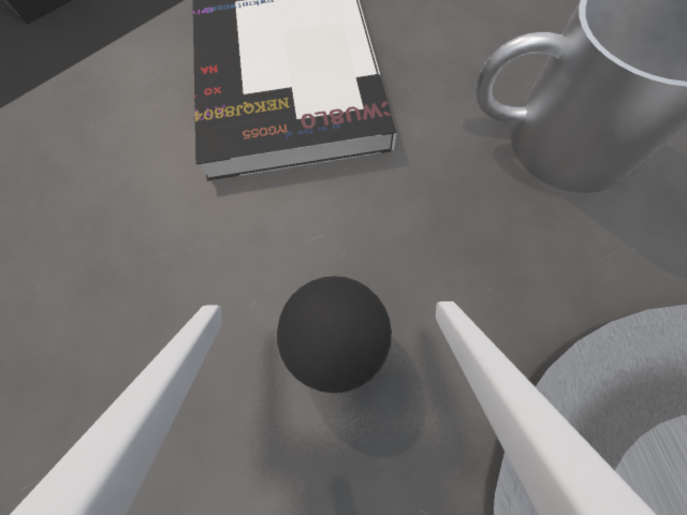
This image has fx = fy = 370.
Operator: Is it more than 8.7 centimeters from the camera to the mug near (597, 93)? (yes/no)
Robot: Yes
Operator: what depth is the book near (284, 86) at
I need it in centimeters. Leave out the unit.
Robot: 25.9
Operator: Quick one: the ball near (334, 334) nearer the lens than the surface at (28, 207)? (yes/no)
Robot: Yes
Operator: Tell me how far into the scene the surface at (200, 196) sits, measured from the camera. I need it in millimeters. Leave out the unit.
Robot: 249
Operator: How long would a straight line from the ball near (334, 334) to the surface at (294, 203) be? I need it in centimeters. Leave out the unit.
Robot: 11.7
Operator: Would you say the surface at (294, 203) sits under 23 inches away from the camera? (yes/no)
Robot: Yes
